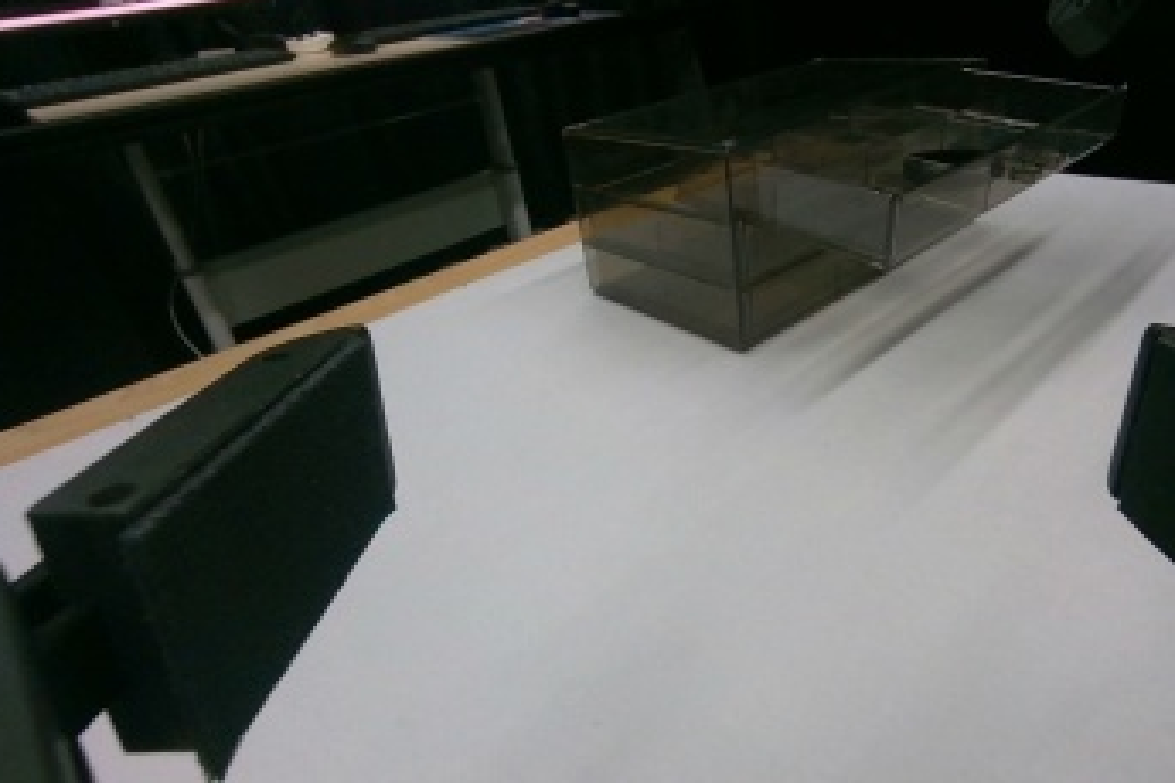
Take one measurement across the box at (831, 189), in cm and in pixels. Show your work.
True size ~ 31.2 cm
Endpoints: (586, 255), (1119, 112)
Apparent size = sqrt((1119 - 586)**2 + (255 - 112)**2) = 552 px
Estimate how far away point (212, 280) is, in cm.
151.1
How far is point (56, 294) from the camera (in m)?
1.385
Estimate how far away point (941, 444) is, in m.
0.299
